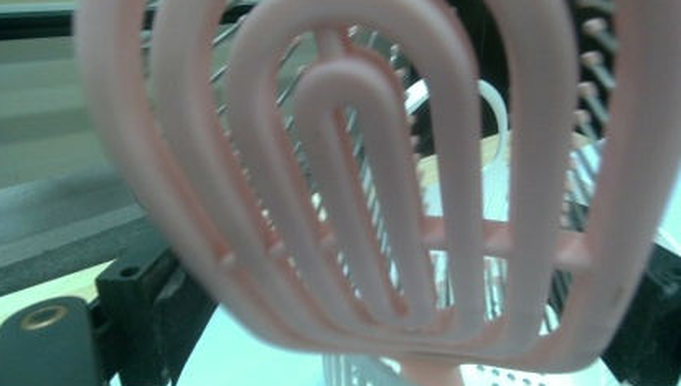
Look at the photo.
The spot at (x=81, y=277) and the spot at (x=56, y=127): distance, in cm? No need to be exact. I get 100 centimetres.
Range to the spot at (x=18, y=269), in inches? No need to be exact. That's 43 inches.
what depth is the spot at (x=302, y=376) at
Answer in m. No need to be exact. 0.20 metres from the camera.
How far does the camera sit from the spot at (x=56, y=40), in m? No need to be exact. That's 0.94 metres.
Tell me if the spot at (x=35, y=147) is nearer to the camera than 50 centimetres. no
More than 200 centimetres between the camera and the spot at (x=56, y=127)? no
